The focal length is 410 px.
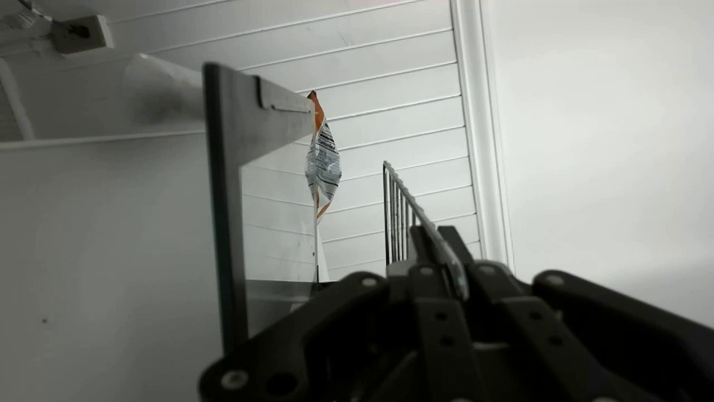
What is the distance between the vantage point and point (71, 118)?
1011mm

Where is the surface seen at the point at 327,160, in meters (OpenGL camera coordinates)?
(-0.038, 0.051, -0.481)

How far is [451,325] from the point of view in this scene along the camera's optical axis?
94mm

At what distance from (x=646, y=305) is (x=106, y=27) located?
3.897 feet

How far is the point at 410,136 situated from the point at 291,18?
16.54 inches

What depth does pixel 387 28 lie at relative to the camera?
1.03 metres

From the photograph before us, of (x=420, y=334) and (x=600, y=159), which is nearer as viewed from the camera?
(x=420, y=334)

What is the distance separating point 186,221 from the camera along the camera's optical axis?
0.647 feet

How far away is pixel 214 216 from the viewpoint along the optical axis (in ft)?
0.32

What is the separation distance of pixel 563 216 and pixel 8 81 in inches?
57.53

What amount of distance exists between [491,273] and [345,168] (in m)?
0.99

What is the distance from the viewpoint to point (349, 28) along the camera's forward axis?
3.353 ft

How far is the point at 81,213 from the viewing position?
12.6cm

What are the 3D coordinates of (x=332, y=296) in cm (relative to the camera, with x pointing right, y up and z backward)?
(-0.8, -2.5, -11.3)

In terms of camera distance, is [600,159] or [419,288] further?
[600,159]

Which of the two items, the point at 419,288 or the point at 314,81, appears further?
the point at 314,81

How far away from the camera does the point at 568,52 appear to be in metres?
1.06
